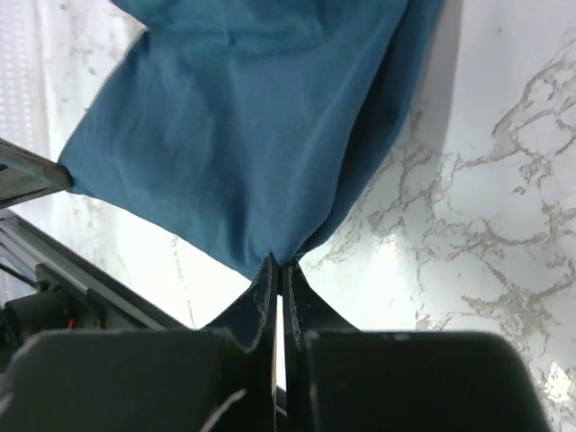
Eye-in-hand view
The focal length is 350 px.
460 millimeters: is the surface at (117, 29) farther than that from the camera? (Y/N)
N
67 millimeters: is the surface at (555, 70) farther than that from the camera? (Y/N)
Y
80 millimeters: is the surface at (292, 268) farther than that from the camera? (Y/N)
Y
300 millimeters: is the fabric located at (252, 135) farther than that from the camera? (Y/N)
N
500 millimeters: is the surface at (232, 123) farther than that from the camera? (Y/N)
N
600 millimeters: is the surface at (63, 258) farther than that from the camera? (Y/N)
N
